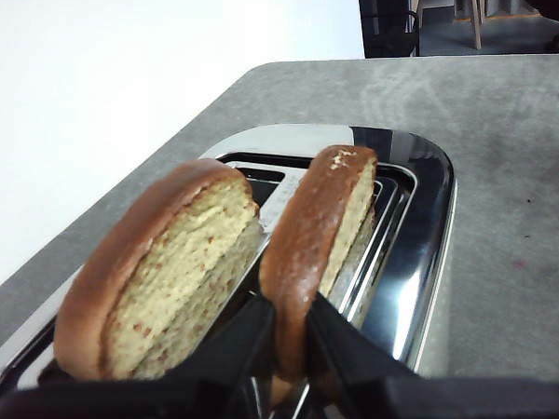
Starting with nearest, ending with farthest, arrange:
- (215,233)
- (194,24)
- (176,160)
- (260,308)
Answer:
1. (260,308)
2. (215,233)
3. (176,160)
4. (194,24)

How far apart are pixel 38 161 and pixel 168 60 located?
0.28 metres

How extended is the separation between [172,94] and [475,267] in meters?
0.56

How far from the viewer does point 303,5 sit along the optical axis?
1088 millimetres

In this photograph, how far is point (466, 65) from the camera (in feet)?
2.28

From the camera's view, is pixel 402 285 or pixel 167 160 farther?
pixel 167 160

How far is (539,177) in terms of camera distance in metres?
0.45

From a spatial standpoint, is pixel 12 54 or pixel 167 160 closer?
pixel 12 54

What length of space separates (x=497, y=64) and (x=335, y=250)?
0.66 metres

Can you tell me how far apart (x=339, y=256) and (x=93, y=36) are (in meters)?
0.57

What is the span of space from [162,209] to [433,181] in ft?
0.41

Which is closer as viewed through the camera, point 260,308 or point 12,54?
point 260,308

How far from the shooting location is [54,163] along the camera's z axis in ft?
1.83

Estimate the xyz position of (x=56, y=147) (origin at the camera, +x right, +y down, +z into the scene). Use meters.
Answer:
(-0.288, -0.080, 0.558)

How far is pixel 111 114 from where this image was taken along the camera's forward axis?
0.62 metres

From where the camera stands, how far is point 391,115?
62.4 centimetres

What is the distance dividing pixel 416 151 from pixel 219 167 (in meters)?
0.10

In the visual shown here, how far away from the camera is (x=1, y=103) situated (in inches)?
19.38

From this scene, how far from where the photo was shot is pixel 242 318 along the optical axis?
0.11 metres

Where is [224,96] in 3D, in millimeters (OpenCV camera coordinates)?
(-107, -223, 839)

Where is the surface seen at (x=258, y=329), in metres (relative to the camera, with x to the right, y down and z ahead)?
(-0.005, 0.028, 0.100)

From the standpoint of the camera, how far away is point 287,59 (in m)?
1.06

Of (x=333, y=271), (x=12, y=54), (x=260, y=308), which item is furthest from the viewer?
(x=12, y=54)
